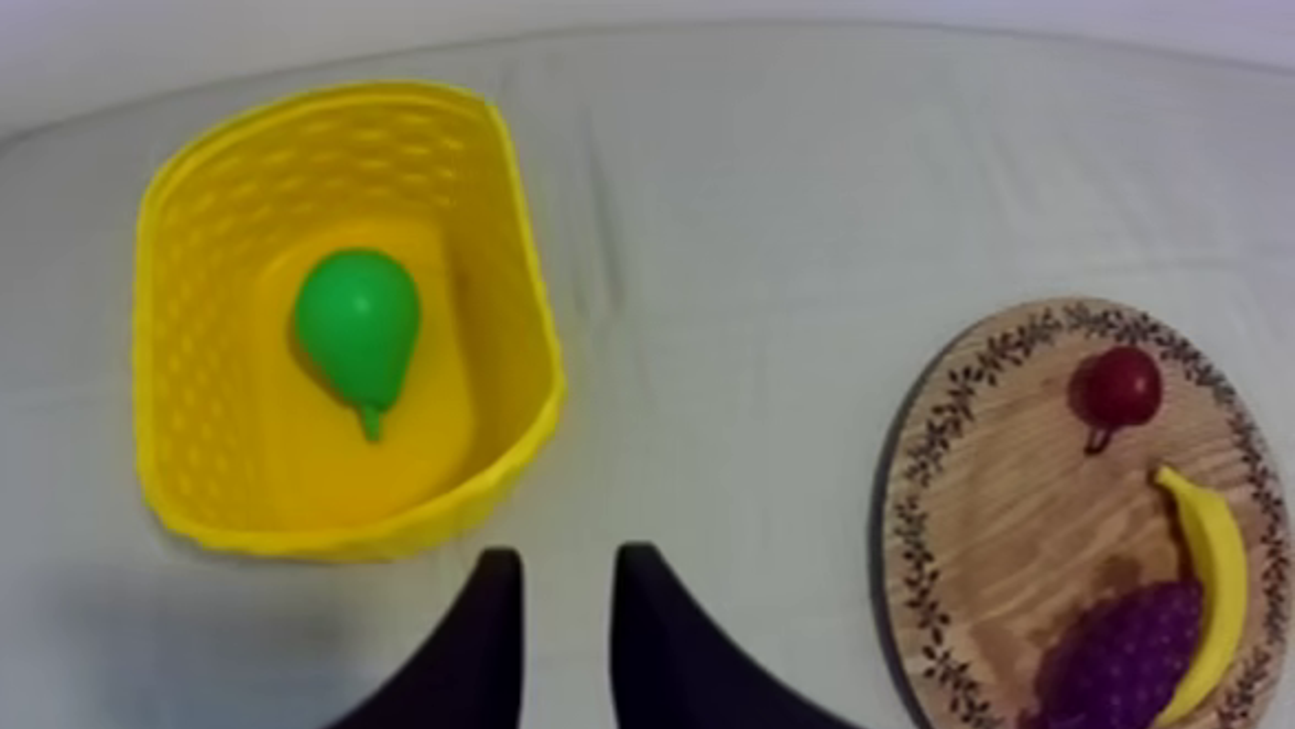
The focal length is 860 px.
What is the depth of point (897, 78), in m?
0.548
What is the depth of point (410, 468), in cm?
46.0
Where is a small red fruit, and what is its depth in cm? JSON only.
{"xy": [1115, 390], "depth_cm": 42.8}
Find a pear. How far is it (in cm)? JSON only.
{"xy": [360, 320], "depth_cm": 42.0}
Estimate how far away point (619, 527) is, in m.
0.452
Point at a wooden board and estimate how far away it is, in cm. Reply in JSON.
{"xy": [983, 518], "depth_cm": 44.3}
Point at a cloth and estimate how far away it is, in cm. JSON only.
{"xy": [760, 219], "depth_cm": 51.0}
